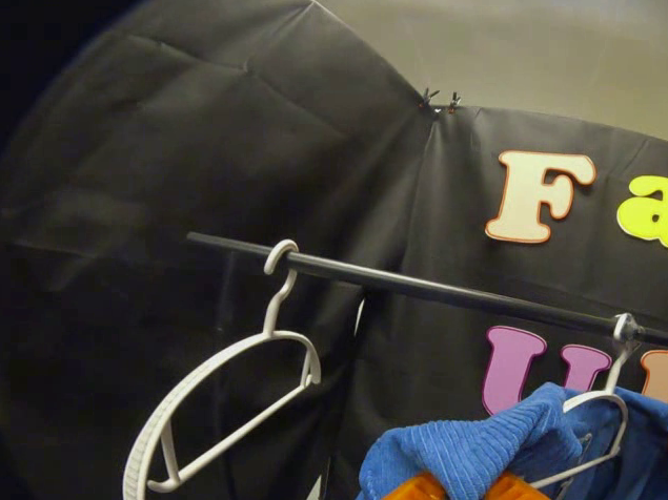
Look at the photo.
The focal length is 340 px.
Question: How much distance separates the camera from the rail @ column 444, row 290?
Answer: 25.8cm

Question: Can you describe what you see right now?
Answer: I see clothes hangers on a dark rail, one empty and one holding a blue garment, in front of a black sheet decorated with colourful letters.

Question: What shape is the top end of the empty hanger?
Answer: It is a curved hook.

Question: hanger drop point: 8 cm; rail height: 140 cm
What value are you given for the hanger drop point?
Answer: 8 cm

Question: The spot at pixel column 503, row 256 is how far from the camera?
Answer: 77.0cm

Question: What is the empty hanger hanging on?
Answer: It is hanging on the dark rail.

